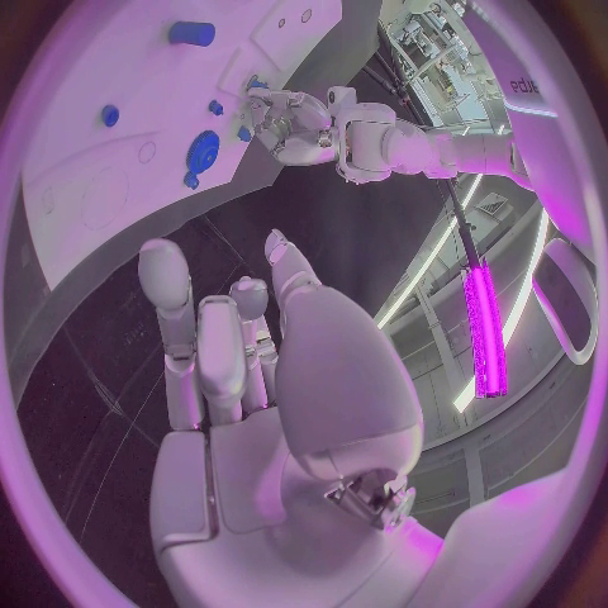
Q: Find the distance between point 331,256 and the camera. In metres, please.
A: 1.1
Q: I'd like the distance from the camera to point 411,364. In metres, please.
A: 2.4
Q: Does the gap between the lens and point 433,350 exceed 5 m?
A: no
